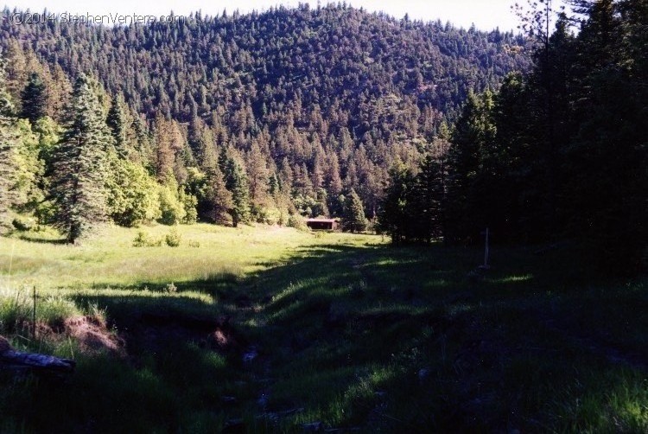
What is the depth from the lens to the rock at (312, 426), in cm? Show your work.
Edges: (301, 428), (323, 426)
Physical span parallel to the image plane ≈ 30.5 cm
Span in the image = sqrt((323 - 301)^2 + (428 - 426)^2) = 22 px
Focal length ≈ 410 px
Depth = focal length * physical span / span in the image = 410 * 30.5 / 22 = 568.4 cm
